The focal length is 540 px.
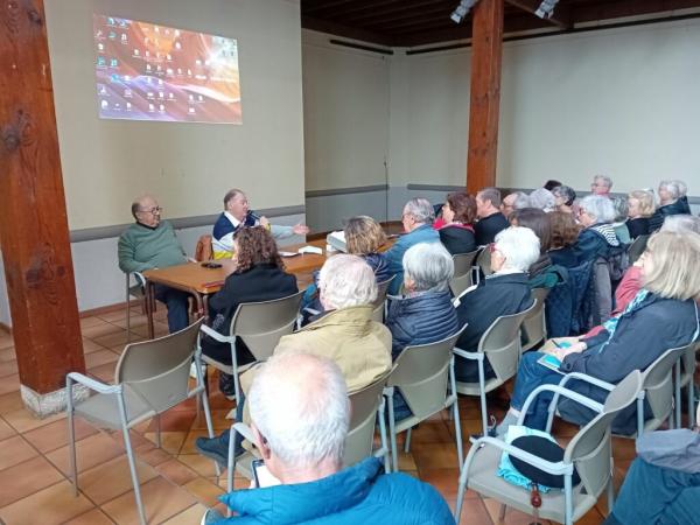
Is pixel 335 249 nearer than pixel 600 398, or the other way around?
pixel 600 398

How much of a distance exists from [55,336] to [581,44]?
281 inches

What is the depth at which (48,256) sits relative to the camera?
8.98 feet

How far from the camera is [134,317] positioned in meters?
4.56

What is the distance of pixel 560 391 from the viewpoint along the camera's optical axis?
1840mm

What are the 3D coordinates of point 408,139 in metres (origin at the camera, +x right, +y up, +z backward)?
(1.00, 2.09, -9.12)

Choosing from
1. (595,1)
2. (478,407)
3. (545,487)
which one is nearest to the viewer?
(545,487)

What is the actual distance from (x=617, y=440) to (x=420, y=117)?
7057 mm

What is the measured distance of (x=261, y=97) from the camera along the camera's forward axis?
5.59 meters

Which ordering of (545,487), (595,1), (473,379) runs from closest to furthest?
(545,487)
(473,379)
(595,1)

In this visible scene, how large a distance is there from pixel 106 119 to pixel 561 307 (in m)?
3.79

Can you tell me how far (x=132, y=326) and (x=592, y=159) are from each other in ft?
20.3

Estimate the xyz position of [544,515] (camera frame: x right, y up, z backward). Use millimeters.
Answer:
(549, -714, -1518)

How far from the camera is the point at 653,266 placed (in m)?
1.96

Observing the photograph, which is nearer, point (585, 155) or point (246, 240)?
point (246, 240)

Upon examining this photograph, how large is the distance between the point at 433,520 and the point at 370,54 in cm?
833

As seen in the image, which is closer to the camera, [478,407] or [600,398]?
[600,398]

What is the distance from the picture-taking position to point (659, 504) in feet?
4.11

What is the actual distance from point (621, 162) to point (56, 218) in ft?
22.4

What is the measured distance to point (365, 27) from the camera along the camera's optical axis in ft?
26.5

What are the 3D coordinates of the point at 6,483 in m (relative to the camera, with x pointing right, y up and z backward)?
(-1.48, -0.95, -2.31)

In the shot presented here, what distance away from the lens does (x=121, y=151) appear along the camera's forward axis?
4594mm

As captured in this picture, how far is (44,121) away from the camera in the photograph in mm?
2658
